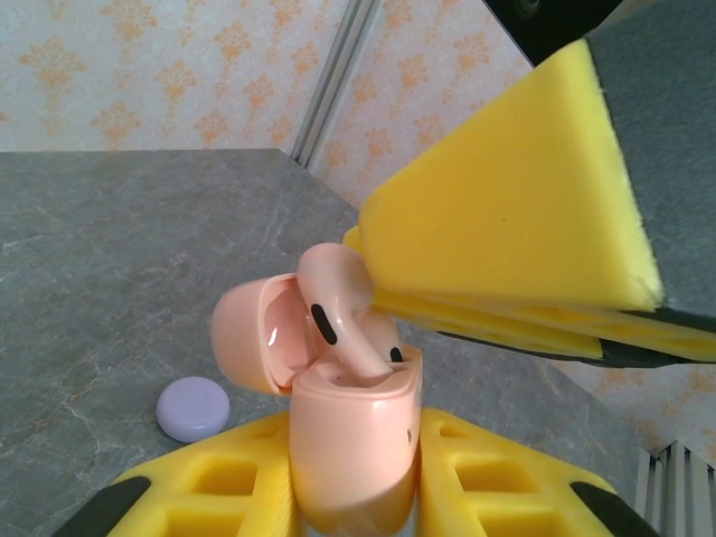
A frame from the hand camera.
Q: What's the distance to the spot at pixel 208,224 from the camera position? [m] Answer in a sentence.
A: The spot at pixel 208,224 lies at roughly 0.518 m from the camera.
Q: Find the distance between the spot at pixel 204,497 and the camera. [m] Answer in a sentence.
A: From the viewpoint of this photo, the spot at pixel 204,497 is 0.060 m away.
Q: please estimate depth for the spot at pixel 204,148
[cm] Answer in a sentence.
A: In camera coordinates, the spot at pixel 204,148 has a depth of 67.0 cm.
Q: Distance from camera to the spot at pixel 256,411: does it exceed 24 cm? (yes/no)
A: yes
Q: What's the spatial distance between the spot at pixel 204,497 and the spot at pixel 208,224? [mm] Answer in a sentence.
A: The spot at pixel 204,497 and the spot at pixel 208,224 are 489 mm apart.
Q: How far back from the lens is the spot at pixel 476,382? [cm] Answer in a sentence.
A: The spot at pixel 476,382 is at a depth of 49.6 cm.
